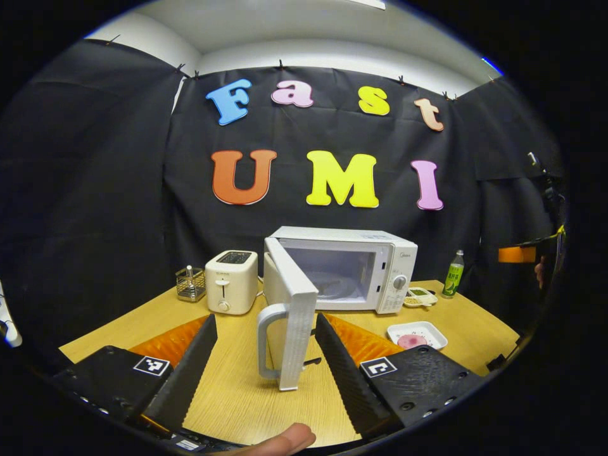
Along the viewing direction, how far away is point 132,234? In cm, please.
64.8 cm, roughly.
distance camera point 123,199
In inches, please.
It's roughly 23.4 in from the lens.
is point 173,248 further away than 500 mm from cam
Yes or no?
Yes.
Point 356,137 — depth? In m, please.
It's 0.900 m away.
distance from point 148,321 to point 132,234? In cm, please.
I get 52.4 cm.
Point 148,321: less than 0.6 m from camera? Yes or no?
Yes.
